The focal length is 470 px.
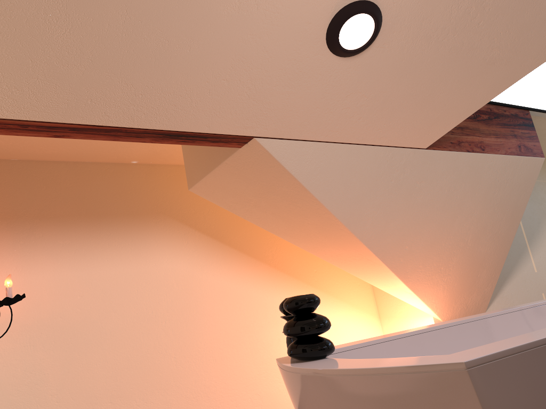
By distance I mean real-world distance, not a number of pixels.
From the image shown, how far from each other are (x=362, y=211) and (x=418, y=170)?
0.41 metres

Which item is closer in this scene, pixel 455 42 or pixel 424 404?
pixel 424 404

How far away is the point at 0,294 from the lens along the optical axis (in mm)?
2553

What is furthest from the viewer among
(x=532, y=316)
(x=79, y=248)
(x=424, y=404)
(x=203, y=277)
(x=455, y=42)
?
(x=203, y=277)

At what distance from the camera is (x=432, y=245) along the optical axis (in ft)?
9.76

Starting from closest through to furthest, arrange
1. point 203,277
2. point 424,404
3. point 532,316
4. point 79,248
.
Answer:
point 424,404 < point 532,316 < point 79,248 < point 203,277

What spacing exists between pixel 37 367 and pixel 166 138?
1554 mm

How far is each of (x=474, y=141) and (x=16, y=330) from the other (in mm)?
2841

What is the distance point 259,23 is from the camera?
1.67 m

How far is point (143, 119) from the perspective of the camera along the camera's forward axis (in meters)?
1.75

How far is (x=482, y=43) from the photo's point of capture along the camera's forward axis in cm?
217

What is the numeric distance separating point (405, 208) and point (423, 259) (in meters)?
0.46

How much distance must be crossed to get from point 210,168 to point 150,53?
885mm

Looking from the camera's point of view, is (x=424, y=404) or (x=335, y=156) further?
(x=335, y=156)

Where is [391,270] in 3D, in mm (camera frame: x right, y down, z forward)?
(718, 285, 2871)

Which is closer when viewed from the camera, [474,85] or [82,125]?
[82,125]

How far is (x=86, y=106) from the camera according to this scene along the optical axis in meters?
1.62

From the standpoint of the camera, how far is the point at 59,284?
2.71m

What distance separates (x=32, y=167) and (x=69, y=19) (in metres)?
1.66

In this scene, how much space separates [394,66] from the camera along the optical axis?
2065 millimetres

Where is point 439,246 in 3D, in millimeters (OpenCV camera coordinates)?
(1060, 147, 3017)

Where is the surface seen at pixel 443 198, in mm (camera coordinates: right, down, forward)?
(1030, -151, 2847)

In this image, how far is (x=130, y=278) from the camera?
2928mm
